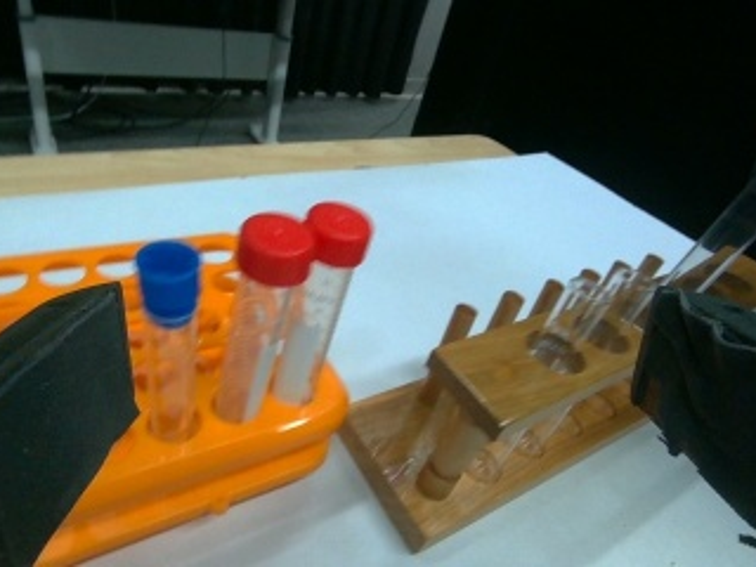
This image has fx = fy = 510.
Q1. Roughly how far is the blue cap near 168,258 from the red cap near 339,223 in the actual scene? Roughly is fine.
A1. roughly 0.05 meters

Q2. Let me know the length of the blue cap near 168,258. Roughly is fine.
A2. roughly 0.02 meters

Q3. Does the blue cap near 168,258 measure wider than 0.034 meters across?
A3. no

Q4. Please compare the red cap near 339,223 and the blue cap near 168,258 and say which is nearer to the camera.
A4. the blue cap

